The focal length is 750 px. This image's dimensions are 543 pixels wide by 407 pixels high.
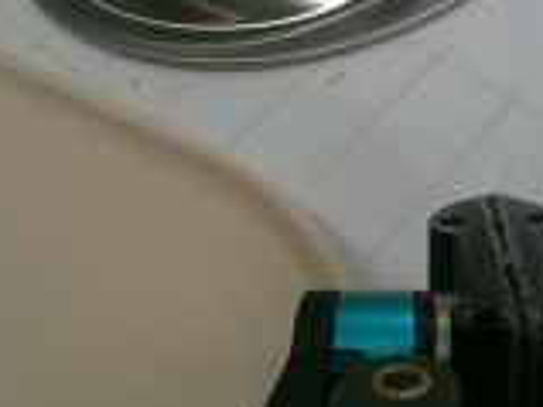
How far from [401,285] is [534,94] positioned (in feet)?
0.157

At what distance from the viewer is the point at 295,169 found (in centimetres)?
14.5

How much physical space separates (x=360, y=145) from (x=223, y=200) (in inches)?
1.16

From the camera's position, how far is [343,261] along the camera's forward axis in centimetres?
12.9

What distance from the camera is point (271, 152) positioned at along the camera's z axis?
0.149m

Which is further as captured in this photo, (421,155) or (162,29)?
(162,29)

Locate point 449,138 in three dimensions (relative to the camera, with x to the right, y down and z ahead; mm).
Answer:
(34, -12, 140)

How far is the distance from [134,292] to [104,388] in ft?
0.048

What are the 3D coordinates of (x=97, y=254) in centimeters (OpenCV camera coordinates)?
(-2.5, 0.8, 11.8)

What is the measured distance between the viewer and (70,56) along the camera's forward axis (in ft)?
0.585

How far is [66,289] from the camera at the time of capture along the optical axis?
0.115 meters

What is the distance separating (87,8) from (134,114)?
35mm

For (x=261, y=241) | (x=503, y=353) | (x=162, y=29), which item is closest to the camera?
(x=503, y=353)

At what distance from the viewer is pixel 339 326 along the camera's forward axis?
7.6 cm

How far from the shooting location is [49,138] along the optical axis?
15.9cm

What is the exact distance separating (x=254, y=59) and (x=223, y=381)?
7.0cm

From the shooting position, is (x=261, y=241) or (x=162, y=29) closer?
(x=261, y=241)

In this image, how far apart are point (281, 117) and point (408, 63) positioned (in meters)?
0.028

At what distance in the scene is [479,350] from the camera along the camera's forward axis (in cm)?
6.6

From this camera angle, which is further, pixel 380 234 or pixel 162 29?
pixel 162 29

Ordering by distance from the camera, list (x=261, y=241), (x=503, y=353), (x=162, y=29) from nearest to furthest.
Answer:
(x=503, y=353)
(x=261, y=241)
(x=162, y=29)

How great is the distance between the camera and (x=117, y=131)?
0.520ft

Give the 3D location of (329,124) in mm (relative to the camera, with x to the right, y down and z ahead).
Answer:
(12, -16, 149)
